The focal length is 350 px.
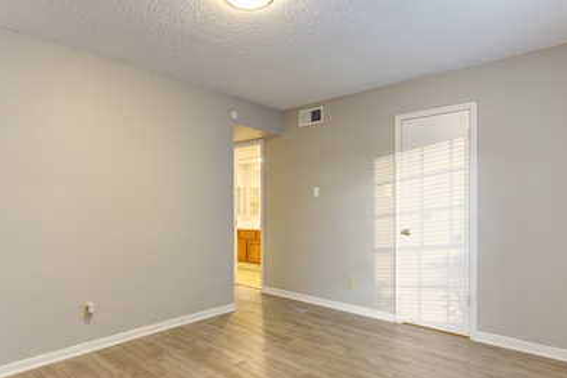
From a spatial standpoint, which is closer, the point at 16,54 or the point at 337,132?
the point at 16,54

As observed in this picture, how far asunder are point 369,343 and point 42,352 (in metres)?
2.80

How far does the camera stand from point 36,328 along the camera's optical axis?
2520mm

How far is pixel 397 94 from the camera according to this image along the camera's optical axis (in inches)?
158

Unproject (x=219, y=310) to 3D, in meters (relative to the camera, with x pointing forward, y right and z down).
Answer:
(3.96, -0.78, 1.44)

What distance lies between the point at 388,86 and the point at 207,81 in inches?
79.6

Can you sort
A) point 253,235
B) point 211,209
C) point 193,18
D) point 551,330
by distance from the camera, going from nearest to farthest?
point 193,18, point 551,330, point 211,209, point 253,235

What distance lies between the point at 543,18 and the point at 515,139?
3.33ft

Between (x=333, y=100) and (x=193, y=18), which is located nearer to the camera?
(x=193, y=18)

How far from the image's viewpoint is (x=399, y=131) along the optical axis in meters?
4.00

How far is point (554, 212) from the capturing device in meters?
3.13

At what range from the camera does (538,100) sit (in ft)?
10.6

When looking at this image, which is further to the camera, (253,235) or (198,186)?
(253,235)

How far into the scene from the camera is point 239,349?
9.77 feet

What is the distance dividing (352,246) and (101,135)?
3029mm

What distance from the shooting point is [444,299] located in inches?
143

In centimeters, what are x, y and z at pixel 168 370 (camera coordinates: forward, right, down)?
(254, -90, 140)

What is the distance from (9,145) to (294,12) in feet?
7.60

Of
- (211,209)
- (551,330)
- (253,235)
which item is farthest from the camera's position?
(253,235)

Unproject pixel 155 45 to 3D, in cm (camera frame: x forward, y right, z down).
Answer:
(286, -109, -119)

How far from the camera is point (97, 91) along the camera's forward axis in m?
2.99

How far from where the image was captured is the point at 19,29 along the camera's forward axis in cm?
250

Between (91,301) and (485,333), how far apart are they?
3.60 metres
